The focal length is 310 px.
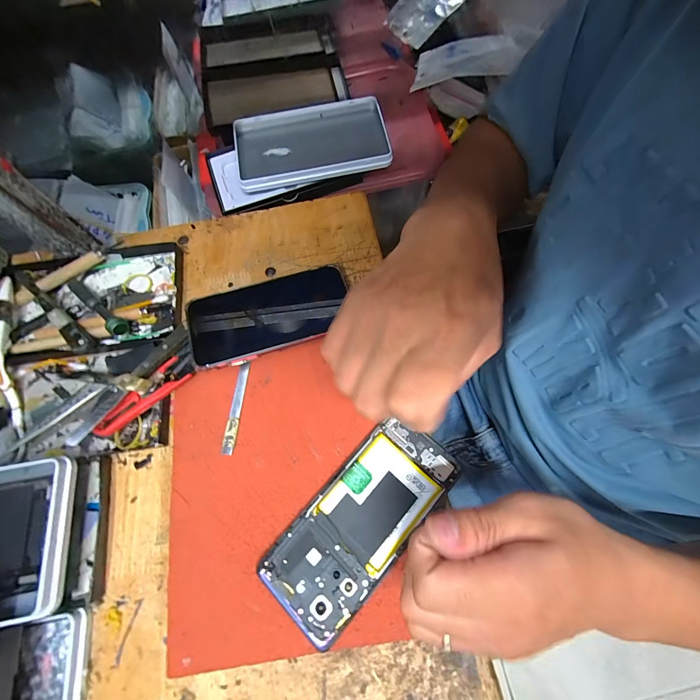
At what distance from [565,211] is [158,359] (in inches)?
13.62

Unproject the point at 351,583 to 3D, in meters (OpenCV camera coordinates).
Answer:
(0.001, 0.168, 0.225)

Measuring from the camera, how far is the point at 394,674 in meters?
0.216

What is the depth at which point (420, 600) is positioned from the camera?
15.4cm

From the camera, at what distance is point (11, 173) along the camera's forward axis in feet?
0.823

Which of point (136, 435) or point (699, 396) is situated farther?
point (136, 435)

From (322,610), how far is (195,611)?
0.095 meters

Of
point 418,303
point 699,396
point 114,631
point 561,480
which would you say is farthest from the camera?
point 561,480

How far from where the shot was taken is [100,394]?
0.279 metres

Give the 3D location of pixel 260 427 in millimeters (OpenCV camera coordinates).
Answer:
(-77, 67, 271)

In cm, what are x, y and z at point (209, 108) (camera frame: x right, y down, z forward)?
(-18.5, -31.8, 41.3)

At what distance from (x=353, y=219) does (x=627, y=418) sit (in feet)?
0.990

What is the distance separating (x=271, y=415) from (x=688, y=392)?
0.295m

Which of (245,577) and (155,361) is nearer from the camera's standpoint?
(245,577)

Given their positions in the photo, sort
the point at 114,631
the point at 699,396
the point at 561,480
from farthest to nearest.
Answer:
1. the point at 561,480
2. the point at 114,631
3. the point at 699,396

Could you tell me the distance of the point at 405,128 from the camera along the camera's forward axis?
424 mm

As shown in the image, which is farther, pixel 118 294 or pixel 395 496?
pixel 118 294

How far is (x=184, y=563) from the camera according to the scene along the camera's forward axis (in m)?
0.239

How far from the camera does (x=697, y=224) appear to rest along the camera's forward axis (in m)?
0.178

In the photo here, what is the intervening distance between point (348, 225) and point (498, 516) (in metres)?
0.294

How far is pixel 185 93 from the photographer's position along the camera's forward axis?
1.685 ft

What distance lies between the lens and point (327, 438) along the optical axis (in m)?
0.267

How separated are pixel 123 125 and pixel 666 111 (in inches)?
27.96
